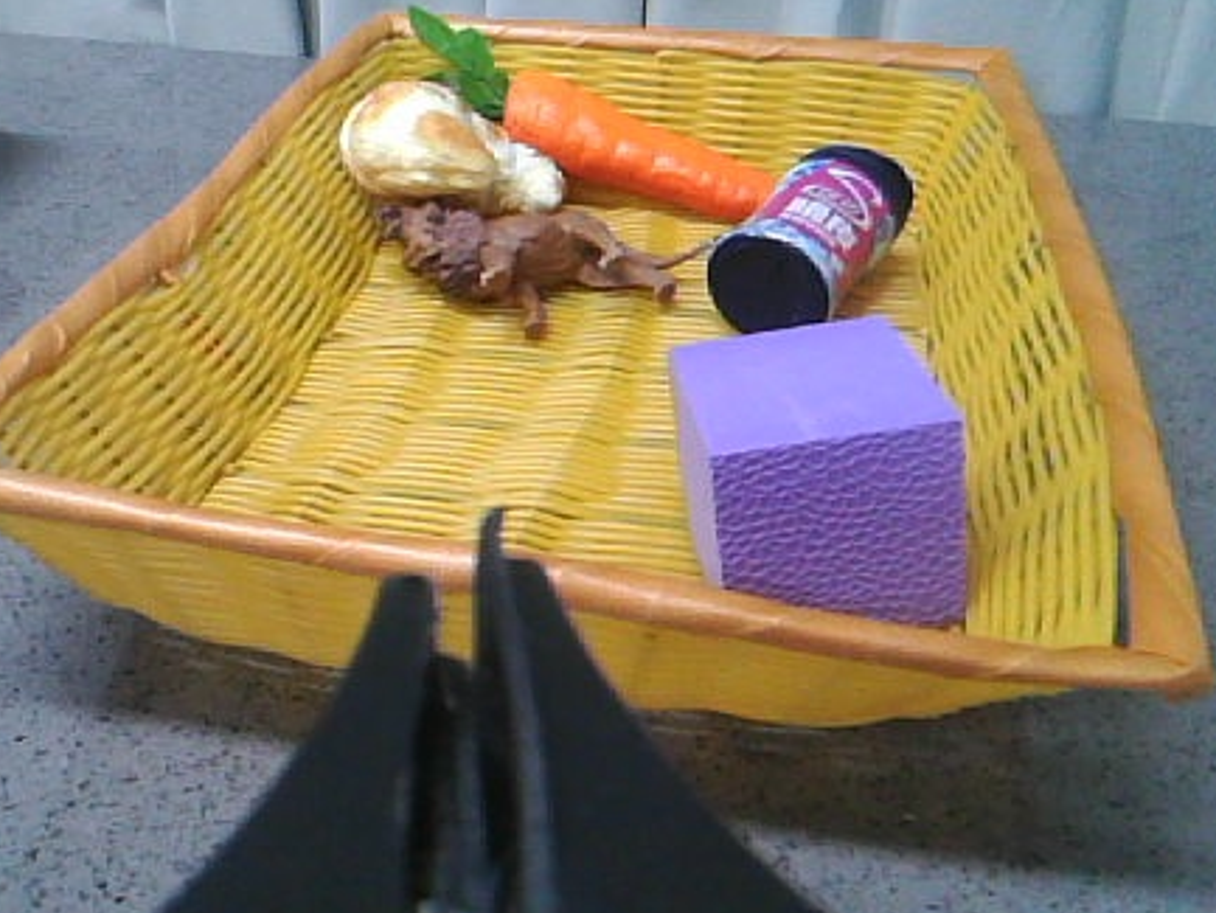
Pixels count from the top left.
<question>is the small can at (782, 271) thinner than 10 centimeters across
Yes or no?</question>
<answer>Yes.</answer>
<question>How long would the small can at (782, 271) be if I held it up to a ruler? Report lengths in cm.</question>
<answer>8.8 centimeters.</answer>
